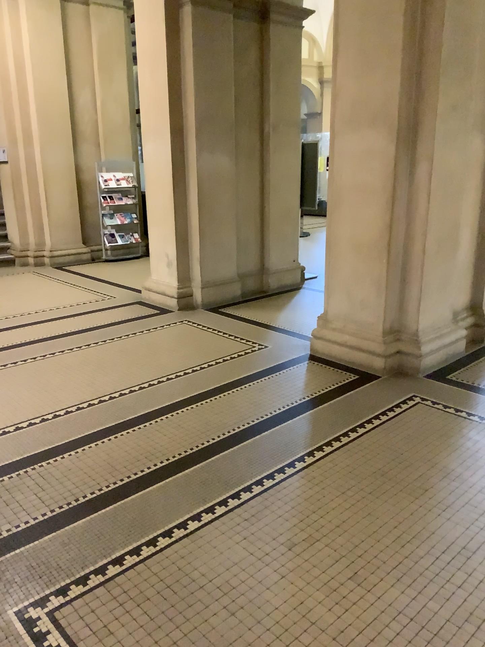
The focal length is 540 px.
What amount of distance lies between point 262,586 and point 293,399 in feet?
5.63

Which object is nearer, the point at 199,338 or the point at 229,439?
the point at 229,439

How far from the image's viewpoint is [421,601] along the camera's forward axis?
1.94 metres

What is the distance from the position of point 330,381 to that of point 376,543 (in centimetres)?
177

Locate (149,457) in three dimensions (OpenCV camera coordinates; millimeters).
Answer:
(-505, 770, 2932)

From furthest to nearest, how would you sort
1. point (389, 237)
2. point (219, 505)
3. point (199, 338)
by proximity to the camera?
point (199, 338), point (389, 237), point (219, 505)

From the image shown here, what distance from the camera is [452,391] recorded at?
3.74 meters

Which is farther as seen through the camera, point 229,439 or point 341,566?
point 229,439

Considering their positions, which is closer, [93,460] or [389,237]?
[93,460]

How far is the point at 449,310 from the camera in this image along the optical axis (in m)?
4.26

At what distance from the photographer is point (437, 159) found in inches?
153

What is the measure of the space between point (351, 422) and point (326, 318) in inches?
51.6

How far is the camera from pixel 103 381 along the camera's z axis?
3.95m

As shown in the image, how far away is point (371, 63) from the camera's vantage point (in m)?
3.69

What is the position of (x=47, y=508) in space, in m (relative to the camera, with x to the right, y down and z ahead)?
(-0.89, 0.88, 2.47)

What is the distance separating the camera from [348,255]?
13.5ft

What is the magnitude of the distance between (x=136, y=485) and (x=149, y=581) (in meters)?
0.67

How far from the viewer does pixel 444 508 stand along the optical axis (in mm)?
2451

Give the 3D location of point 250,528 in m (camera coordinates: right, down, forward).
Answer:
(0.04, 0.92, 2.34)

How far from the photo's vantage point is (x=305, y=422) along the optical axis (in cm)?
332

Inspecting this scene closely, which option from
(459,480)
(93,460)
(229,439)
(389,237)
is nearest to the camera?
(459,480)

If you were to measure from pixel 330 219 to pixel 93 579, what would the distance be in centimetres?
308

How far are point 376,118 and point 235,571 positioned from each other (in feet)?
10.1
